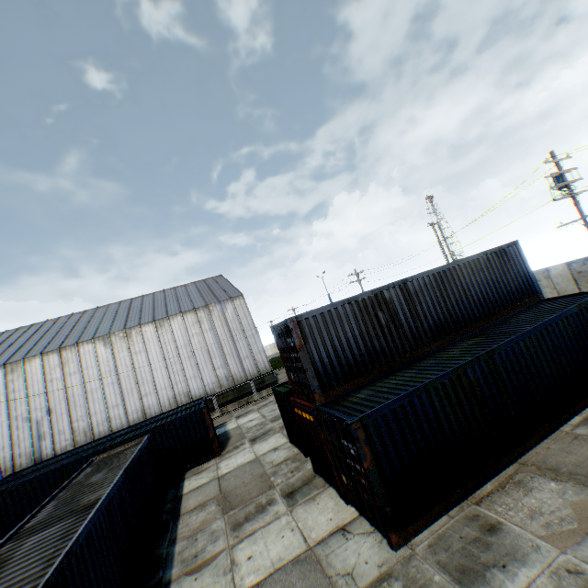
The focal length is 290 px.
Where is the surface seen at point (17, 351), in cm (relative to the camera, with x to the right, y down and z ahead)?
(-2801, 583, 2983)

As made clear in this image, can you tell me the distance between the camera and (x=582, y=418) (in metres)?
9.12

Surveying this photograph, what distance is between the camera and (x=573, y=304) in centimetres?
1065

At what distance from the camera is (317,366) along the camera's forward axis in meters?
9.88

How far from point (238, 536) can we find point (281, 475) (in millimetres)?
3210

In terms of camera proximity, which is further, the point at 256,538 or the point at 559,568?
the point at 256,538

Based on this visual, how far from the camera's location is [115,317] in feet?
115

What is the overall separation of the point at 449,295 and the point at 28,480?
21.9 m

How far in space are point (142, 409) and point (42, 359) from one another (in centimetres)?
1067

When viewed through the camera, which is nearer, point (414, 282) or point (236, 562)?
point (236, 562)

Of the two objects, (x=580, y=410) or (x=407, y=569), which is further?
(x=580, y=410)

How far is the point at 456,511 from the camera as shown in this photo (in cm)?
732

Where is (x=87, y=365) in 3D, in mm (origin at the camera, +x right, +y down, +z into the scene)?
(-20148, 6955, 28719)

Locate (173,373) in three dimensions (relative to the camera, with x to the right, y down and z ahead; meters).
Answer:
(-12.34, 8.12, 30.03)

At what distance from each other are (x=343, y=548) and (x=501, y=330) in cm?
910

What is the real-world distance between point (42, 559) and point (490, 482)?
10556 millimetres

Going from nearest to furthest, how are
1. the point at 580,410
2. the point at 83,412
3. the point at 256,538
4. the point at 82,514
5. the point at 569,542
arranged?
the point at 569,542 → the point at 82,514 → the point at 256,538 → the point at 580,410 → the point at 83,412

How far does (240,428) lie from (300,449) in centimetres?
891

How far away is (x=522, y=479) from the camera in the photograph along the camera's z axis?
7.59 metres

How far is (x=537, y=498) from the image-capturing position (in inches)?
270

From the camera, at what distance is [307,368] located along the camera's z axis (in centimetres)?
970

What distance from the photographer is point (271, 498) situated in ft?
35.7

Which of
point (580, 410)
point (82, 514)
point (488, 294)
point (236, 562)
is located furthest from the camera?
point (488, 294)
